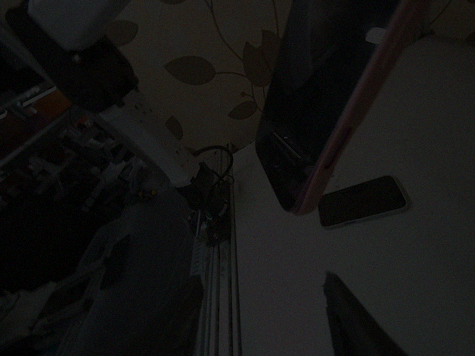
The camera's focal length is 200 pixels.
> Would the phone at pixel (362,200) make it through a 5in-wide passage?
Yep.
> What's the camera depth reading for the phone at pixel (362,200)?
14.5in.
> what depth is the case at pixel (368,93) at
3.1in.
